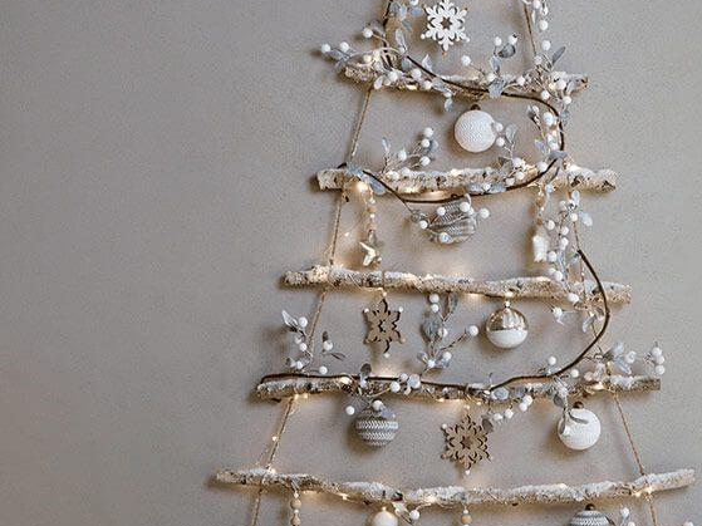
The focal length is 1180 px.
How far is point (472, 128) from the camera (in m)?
2.652
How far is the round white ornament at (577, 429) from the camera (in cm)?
258.0
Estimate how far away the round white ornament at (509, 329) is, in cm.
261.1
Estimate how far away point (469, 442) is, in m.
2.641
